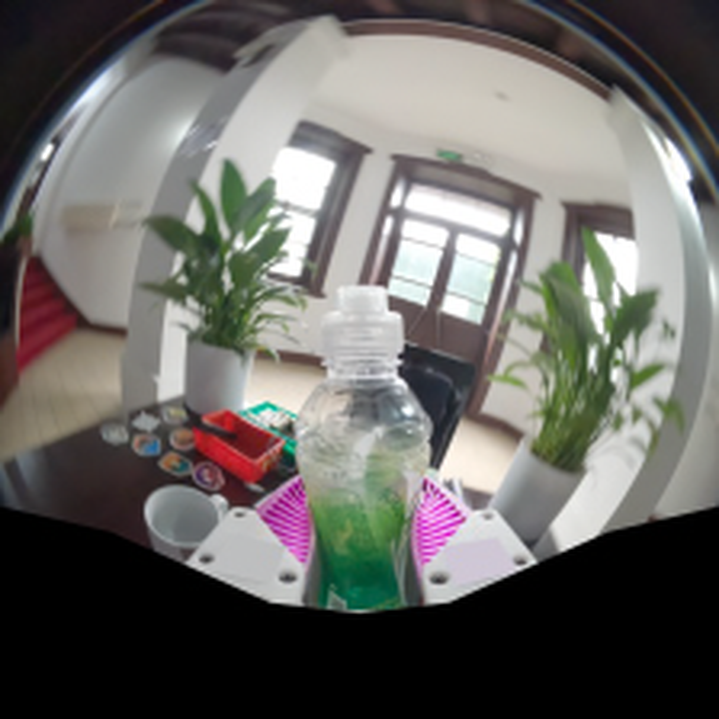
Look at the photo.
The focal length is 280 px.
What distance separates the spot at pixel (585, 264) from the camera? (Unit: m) 2.173
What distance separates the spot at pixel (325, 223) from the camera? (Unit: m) 3.150
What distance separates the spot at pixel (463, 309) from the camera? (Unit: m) 3.027
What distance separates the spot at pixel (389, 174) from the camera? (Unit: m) 2.781
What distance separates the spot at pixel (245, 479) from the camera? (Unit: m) 0.383
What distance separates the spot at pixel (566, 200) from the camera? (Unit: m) 2.082
